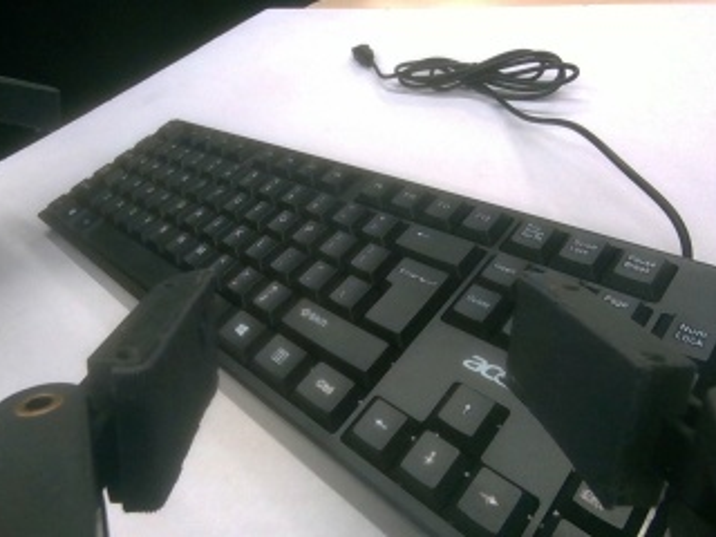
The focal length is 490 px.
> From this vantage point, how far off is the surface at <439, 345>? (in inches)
7 inches
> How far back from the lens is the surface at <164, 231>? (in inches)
10 inches
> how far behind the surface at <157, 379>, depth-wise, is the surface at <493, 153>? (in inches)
9 inches
